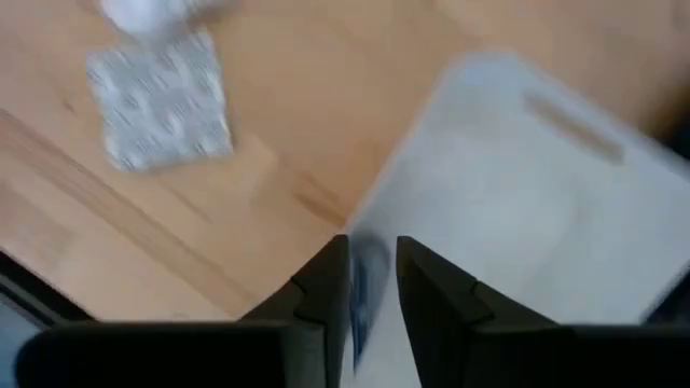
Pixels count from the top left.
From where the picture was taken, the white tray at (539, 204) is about 233 mm away.
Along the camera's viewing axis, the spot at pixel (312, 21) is 232 mm out.
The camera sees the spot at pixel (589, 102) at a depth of 226 mm.
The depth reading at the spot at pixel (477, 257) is 241 mm.
